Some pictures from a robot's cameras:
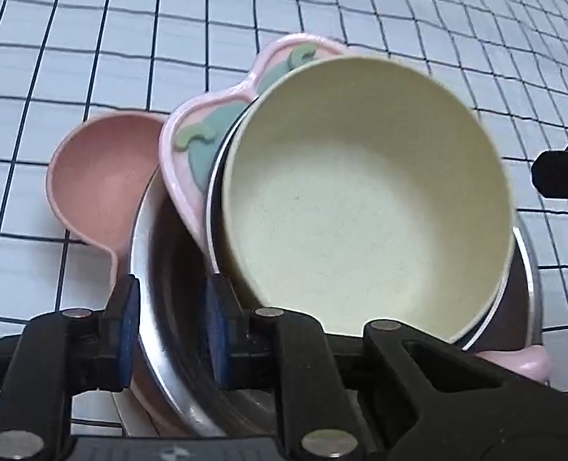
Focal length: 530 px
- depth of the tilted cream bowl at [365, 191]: 228 millimeters.
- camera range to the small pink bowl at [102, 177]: 238 millimeters.
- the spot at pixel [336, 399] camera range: 76 millimeters.
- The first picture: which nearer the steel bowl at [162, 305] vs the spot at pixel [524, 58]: The steel bowl at [162, 305].
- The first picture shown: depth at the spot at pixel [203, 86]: 352 millimeters.
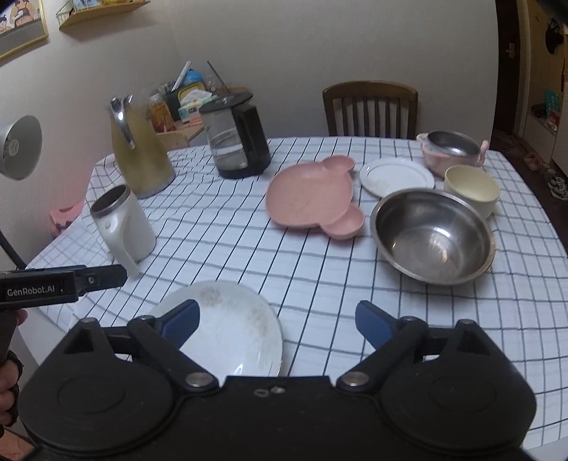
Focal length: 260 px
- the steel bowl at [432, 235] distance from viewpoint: 381 millimeters.
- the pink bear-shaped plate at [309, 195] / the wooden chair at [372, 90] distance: 903 millimeters.
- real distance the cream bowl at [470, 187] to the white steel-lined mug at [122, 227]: 647 millimeters.
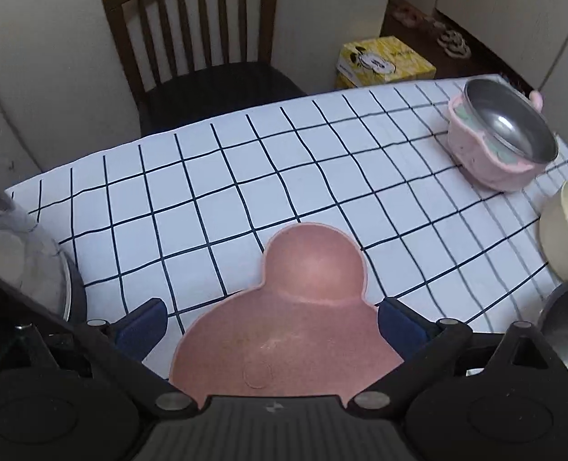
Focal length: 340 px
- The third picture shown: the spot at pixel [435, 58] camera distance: 1856 millimeters.
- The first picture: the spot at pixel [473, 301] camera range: 192 millimeters.
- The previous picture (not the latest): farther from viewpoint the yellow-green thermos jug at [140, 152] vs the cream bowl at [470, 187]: The yellow-green thermos jug.
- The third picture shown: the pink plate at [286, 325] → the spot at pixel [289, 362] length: 26 millimeters.
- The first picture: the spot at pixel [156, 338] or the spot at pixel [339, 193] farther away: The spot at pixel [339, 193].
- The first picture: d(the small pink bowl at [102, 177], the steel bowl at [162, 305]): 77 millimeters.
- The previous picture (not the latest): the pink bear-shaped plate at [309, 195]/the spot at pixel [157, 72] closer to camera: The pink bear-shaped plate at [309, 195].
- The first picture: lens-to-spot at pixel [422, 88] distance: 207 millimeters.
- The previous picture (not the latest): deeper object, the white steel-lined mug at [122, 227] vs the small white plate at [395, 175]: The small white plate.
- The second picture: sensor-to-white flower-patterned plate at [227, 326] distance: 337 millimeters.
